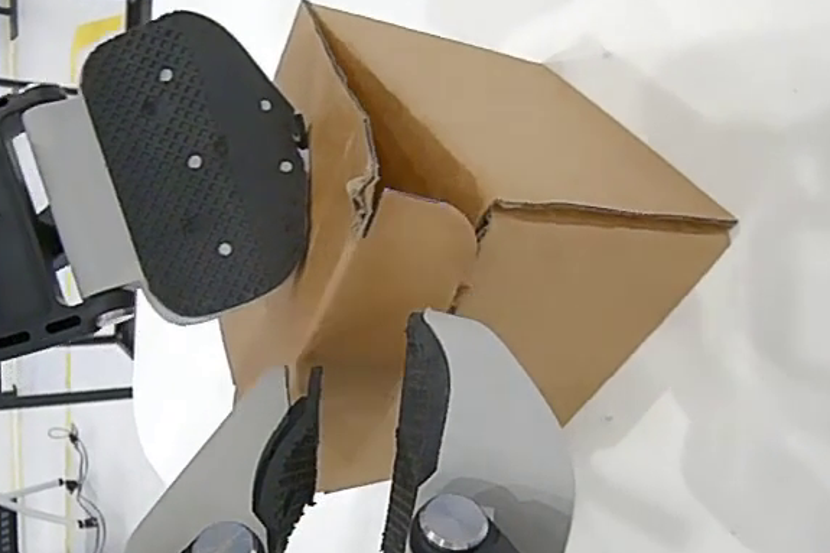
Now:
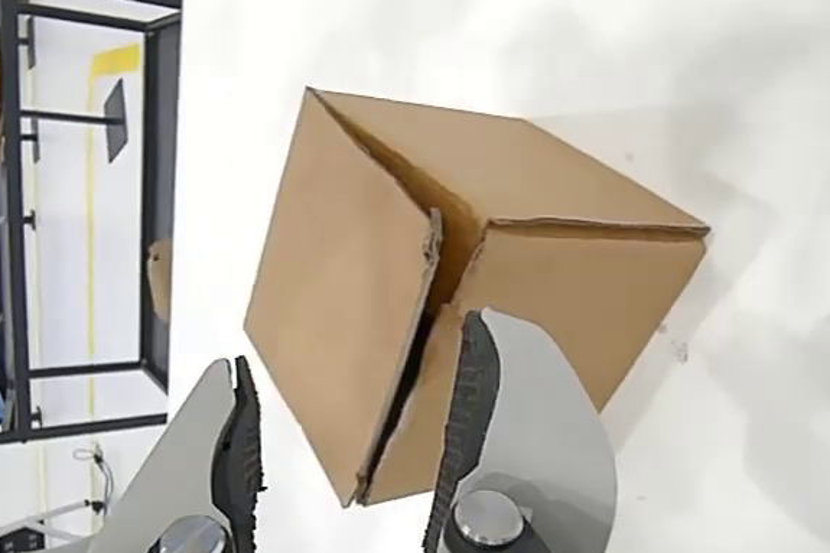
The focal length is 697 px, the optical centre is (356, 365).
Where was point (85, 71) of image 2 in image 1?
[68, 43]
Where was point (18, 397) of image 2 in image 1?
out of view
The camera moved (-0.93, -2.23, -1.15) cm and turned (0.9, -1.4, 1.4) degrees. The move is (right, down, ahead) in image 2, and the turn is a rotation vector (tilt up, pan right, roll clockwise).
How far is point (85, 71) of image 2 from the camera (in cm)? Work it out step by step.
Match in image 1: (68, 43)
Lens distortion: small
With the camera's turn undone = (68, 43) rotated by (-0.9, 1.4, -1.4) degrees = (82, 66)
Shift in y = 66 - 71 = -5 px, too small to triangulate
Depth ≈ 286.2 cm
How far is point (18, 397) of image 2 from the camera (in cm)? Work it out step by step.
Match in image 1: out of view, so can't triangulate
Depth ≈ 116.1 cm
